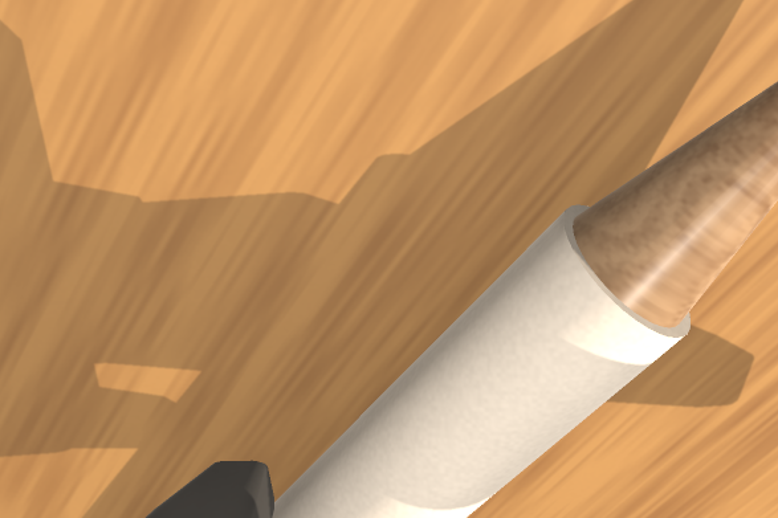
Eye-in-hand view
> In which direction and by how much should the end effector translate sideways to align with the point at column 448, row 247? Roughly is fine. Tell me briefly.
14 mm to the left, approximately.
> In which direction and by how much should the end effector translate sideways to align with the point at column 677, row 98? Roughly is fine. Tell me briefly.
10 mm to the right, approximately.
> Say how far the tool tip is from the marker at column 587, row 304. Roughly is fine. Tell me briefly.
36 mm from the fingertips.
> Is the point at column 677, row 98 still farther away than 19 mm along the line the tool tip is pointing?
No
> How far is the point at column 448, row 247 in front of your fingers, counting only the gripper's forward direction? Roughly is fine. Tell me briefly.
About 8 mm.
